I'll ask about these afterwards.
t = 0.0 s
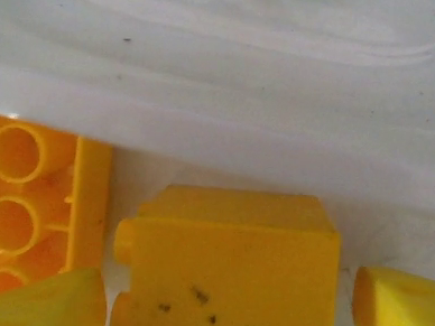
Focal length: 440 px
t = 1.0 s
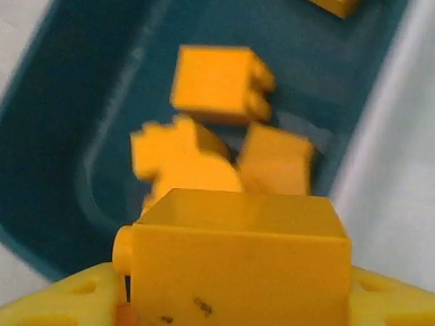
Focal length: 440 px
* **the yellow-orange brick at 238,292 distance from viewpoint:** 7.1 centimeters
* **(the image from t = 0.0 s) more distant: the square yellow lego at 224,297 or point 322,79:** Point 322,79
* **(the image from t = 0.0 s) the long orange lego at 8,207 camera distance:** 9.8 centimeters
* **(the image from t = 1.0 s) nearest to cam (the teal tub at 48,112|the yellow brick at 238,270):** The yellow brick
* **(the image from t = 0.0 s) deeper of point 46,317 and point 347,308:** Point 347,308
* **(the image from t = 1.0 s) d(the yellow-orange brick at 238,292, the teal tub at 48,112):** 19.8 centimeters
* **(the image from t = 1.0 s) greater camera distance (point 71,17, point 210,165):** Point 71,17
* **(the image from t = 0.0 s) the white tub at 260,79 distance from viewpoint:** 10.7 centimeters
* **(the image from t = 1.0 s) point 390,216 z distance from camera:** 20.3 centimeters
